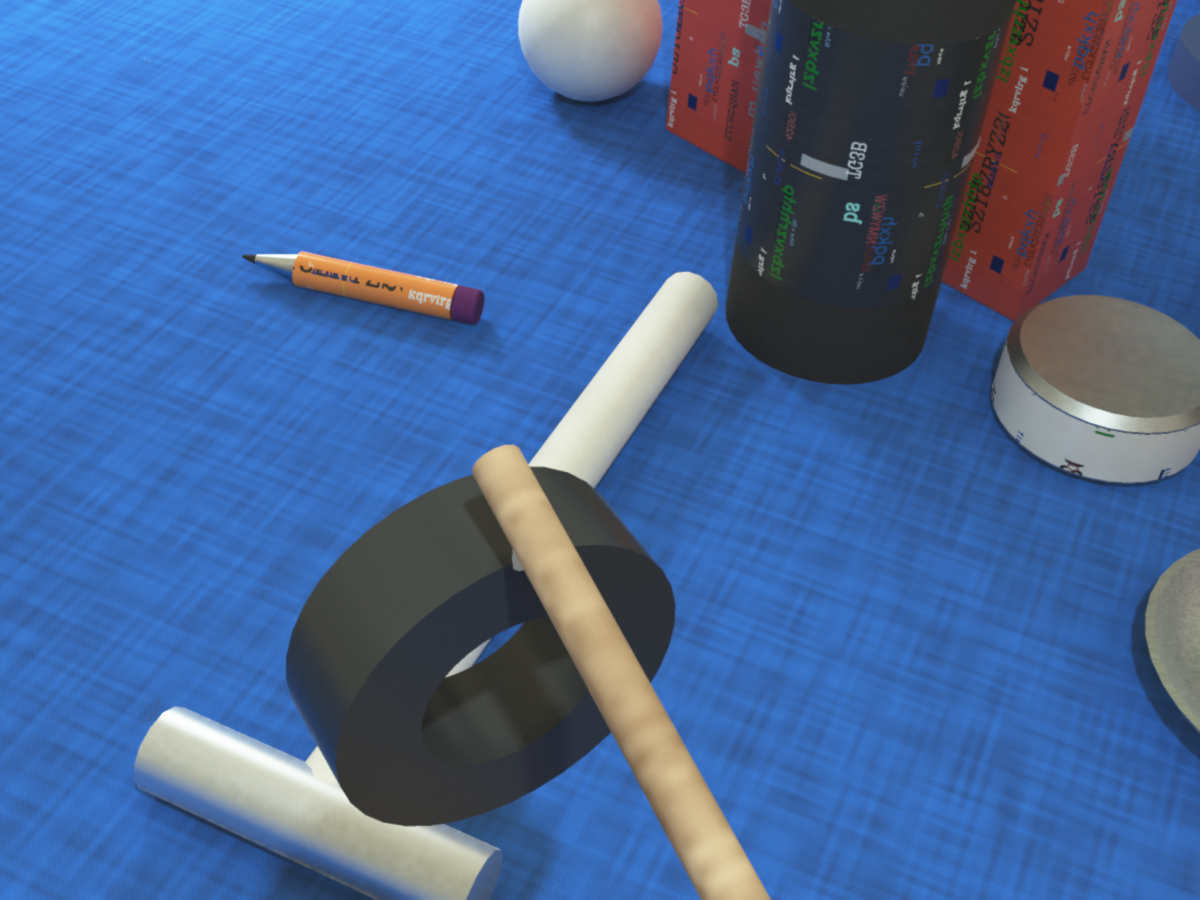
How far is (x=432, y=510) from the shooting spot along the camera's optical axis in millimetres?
226

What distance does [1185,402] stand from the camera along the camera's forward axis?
587mm

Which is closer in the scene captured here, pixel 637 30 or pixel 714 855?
pixel 714 855

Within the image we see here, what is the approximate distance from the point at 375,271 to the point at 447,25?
252 mm

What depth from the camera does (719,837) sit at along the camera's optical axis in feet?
0.61

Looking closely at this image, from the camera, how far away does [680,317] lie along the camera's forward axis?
624 mm

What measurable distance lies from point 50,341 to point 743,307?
0.936 ft

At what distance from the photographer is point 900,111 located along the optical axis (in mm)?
549

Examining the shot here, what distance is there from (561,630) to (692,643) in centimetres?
33.2

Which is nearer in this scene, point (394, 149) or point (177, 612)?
point (177, 612)

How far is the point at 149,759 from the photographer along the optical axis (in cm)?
45.3

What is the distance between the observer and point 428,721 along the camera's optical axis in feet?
0.82

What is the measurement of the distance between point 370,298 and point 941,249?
237 mm

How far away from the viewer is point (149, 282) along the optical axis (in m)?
0.66

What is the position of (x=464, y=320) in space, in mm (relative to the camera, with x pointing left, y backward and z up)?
(57, -644, 55)

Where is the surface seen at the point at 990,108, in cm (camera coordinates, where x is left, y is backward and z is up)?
(-16.2, -63.3, 14.1)

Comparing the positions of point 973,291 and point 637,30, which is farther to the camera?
point 637,30
